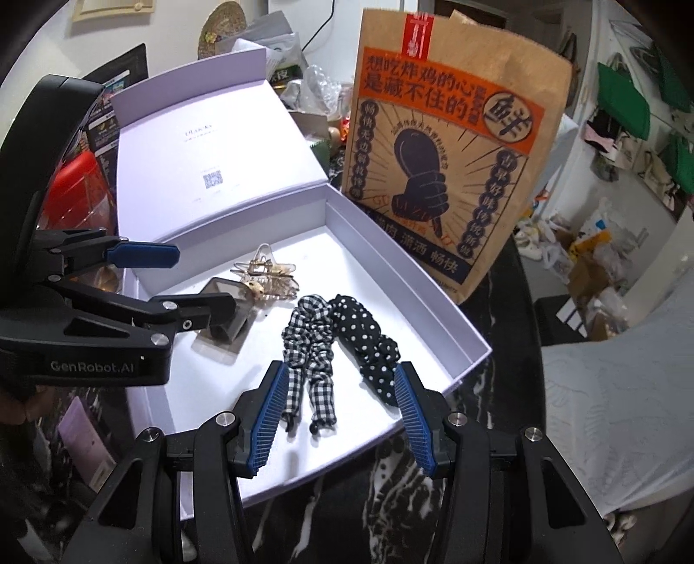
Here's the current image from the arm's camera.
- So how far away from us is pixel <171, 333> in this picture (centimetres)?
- About 8.9cm
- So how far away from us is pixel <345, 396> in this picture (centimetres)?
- About 18.4cm
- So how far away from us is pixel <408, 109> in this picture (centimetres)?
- About 15.7cm
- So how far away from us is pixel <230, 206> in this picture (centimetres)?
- About 22.5cm
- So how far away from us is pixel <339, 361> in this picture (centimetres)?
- About 20.0cm
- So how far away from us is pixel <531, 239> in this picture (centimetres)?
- About 139.4cm
